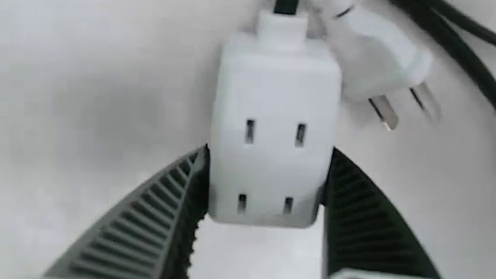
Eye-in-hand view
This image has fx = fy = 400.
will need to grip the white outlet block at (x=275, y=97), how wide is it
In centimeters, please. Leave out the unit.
3.1

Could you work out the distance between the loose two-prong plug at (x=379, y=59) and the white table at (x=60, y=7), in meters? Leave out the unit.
0.089

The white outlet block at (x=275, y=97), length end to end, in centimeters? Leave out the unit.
5.7

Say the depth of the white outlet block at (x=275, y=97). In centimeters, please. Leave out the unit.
9.7

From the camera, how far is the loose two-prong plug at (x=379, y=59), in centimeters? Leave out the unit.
11.4

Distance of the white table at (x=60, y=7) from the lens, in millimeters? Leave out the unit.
109

